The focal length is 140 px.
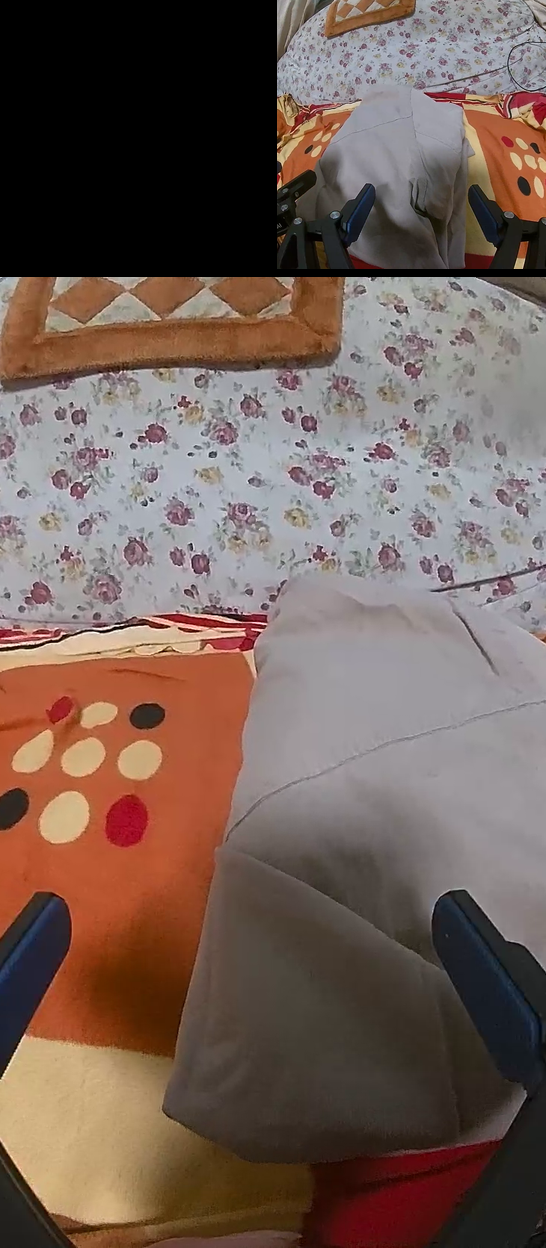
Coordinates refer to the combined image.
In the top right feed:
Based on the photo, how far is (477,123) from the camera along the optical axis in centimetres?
30.1

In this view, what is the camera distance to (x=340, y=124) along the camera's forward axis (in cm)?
37.9

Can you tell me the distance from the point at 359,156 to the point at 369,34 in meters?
0.505

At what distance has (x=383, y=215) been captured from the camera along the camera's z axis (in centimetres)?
11.1

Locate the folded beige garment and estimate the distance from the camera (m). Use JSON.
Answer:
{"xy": [394, 169], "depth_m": 0.141}

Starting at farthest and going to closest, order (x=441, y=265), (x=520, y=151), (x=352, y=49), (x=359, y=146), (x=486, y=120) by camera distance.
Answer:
1. (x=352, y=49)
2. (x=486, y=120)
3. (x=520, y=151)
4. (x=359, y=146)
5. (x=441, y=265)

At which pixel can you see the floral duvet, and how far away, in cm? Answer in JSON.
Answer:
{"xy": [418, 45], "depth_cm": 43.5}

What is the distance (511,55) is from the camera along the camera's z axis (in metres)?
0.362

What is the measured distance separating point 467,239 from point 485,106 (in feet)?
1.178

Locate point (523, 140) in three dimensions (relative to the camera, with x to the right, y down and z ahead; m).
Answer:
(0.248, 0.008, 0.247)

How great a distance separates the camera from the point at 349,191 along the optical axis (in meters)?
0.137

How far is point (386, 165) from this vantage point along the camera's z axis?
0.479ft

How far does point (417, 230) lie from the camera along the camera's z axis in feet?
0.320

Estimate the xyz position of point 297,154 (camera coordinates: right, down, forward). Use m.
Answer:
(-0.315, 0.045, 0.297)

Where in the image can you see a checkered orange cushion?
(370, 8)

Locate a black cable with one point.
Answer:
[532,64]

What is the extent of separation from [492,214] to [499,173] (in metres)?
0.158

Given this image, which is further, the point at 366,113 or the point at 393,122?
the point at 366,113

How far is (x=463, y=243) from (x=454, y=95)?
1.342ft

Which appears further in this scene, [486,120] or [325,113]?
[325,113]

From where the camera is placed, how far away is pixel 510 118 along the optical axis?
31.9 cm
